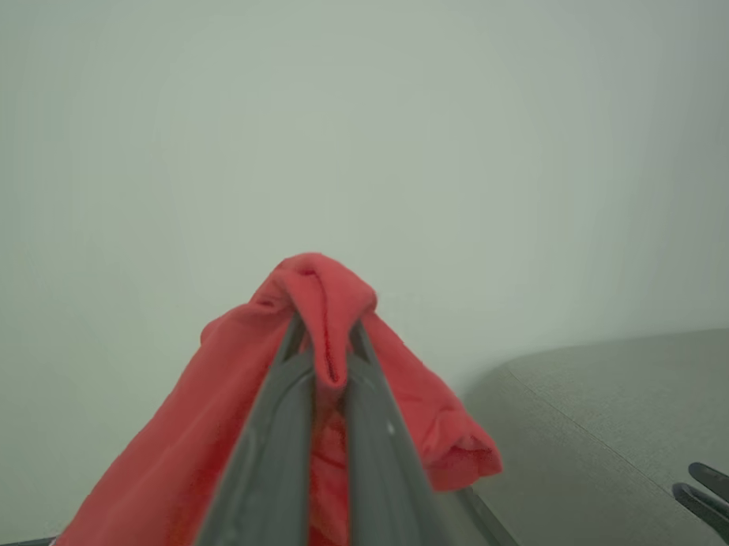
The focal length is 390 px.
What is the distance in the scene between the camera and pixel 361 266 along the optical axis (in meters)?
0.588

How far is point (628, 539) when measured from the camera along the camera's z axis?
443 mm

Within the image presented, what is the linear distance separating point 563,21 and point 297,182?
1.420ft

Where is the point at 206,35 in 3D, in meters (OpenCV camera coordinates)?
(-0.174, -0.266, 0.415)

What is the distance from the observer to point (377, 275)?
604mm

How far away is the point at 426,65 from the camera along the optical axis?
0.517 metres

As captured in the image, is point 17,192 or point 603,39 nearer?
point 17,192

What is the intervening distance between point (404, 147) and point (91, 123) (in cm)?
39.1

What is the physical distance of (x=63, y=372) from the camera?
478 millimetres

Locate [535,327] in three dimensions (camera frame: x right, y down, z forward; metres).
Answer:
(0.327, 0.104, 0.761)

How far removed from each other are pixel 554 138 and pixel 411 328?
1.224ft

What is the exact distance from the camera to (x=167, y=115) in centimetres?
42.8

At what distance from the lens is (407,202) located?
1.897ft

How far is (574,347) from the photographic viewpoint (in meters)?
0.802

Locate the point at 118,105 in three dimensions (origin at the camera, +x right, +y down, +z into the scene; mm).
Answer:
(-275, -191, 407)

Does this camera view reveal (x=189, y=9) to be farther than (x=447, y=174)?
No

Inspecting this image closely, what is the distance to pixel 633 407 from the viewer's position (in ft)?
1.877

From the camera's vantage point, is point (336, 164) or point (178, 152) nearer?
point (178, 152)

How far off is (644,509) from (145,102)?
2.424ft

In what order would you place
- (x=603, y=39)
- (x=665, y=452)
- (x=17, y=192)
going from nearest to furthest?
(x=17, y=192) → (x=665, y=452) → (x=603, y=39)

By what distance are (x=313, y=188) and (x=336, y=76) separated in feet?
0.459

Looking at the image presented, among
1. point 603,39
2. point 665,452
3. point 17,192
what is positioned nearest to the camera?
point 17,192

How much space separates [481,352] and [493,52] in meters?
0.493
